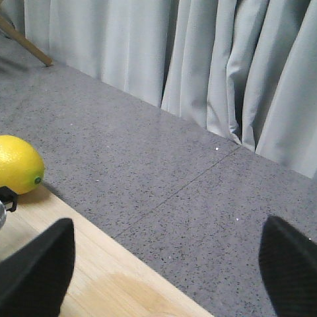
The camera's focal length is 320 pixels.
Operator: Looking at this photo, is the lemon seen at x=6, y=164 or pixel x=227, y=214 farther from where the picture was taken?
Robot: pixel x=227, y=214
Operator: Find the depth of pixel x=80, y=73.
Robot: 81.2 cm
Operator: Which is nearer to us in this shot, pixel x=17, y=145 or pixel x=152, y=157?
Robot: pixel x=17, y=145
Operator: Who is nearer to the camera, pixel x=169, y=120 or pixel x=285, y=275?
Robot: pixel x=285, y=275
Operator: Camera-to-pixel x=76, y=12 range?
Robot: 75.6 cm
